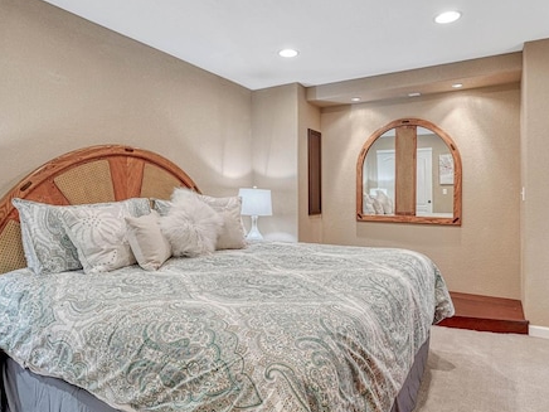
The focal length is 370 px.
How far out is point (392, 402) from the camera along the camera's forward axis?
149 centimetres

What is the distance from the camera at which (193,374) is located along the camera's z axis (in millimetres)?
1146

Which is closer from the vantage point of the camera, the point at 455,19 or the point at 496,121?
the point at 455,19

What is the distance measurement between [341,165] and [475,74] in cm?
182

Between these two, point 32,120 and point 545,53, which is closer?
point 32,120

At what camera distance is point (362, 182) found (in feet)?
15.4

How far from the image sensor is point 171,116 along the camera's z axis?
3596mm

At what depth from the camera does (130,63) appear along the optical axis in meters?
3.21

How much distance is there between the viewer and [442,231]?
13.9ft

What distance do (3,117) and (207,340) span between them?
2153 mm

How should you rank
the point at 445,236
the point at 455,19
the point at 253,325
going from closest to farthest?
the point at 253,325 → the point at 455,19 → the point at 445,236

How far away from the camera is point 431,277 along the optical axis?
2.48 metres

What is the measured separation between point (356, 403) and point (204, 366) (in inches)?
19.8

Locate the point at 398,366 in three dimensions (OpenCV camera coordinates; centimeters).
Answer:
(54, 69, 158)

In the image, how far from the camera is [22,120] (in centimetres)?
251

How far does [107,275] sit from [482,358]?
106 inches

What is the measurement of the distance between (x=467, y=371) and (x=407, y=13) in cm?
261

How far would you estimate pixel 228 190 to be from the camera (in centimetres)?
432

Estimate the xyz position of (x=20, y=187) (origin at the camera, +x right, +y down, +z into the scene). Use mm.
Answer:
(-1578, -115, 2412)

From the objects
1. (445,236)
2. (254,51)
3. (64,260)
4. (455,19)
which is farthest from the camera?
(445,236)

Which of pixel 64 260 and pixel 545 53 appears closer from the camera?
pixel 64 260

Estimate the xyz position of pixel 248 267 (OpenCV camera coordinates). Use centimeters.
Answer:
(-15, 37, 224)

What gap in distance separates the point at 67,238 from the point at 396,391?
2.00m
